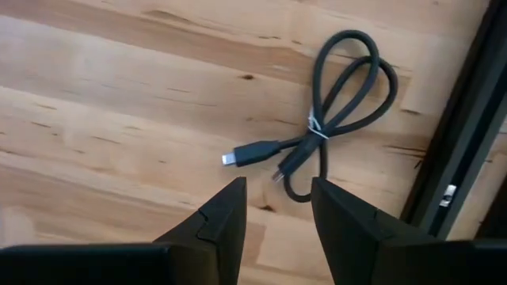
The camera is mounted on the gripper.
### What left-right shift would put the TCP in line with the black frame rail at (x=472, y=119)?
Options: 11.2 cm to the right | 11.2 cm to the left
11.2 cm to the right

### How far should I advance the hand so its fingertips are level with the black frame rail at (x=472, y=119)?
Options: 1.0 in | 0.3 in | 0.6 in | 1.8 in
1.8 in

